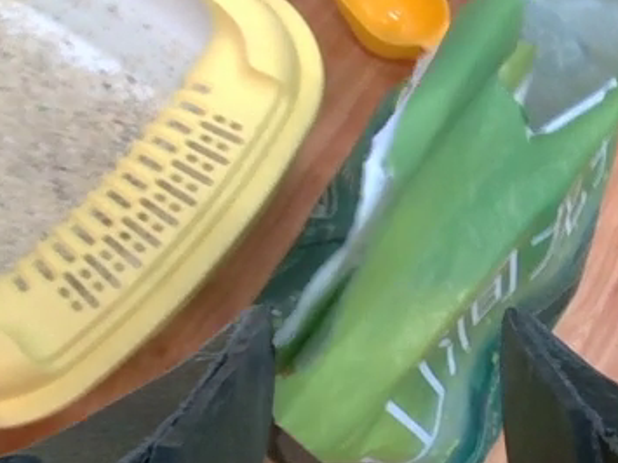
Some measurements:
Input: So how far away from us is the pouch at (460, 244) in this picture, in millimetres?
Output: 242
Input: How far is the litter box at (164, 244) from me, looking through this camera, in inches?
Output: 14.7
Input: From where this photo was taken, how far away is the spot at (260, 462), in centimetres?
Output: 13.0
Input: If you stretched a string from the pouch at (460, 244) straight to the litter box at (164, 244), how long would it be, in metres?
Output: 0.176
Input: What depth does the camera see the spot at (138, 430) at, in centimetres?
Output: 8.7
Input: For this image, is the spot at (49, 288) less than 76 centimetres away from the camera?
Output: yes
